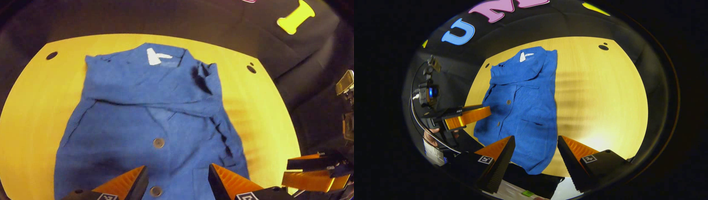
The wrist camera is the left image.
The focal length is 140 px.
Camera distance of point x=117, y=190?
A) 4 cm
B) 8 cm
B
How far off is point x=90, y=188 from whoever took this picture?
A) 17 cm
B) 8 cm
A
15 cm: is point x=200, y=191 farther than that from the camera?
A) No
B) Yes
B
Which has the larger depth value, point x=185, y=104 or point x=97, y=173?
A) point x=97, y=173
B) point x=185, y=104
B
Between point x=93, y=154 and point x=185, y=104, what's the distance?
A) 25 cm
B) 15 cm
A
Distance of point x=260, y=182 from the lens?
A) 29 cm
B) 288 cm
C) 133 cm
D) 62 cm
A
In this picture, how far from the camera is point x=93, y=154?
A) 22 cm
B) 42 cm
A
